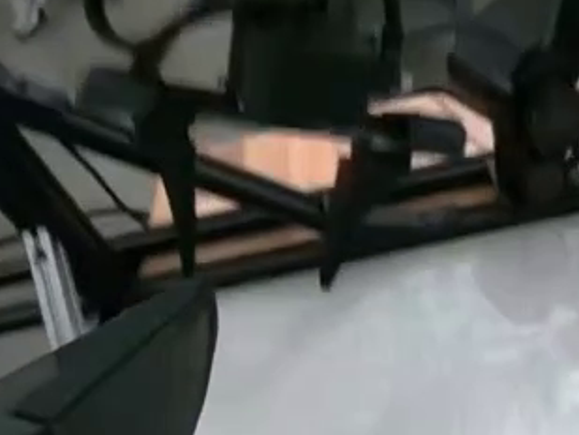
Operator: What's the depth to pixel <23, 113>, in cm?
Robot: about 41.4 cm
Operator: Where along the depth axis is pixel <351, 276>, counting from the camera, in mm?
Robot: about 499 mm
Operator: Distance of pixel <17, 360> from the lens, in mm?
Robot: about 549 mm
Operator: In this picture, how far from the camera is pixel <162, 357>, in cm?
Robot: about 8.5 cm
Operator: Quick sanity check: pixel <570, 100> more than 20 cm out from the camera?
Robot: yep
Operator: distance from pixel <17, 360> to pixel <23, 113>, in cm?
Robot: about 24.1 cm
